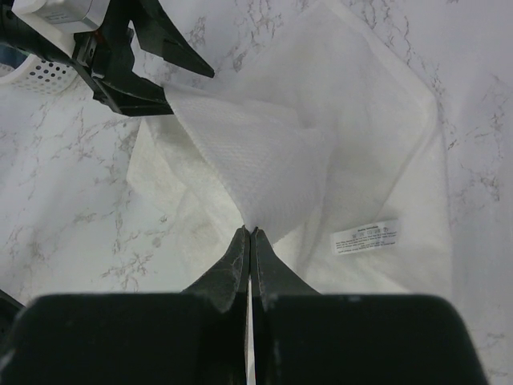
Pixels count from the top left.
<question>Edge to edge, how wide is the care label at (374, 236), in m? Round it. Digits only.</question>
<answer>0.03</answer>
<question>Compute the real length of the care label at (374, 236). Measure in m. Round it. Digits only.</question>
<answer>0.07</answer>
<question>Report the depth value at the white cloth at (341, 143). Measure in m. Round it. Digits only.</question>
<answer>0.37</answer>
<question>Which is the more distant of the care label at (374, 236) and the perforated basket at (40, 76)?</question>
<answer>perforated basket</answer>
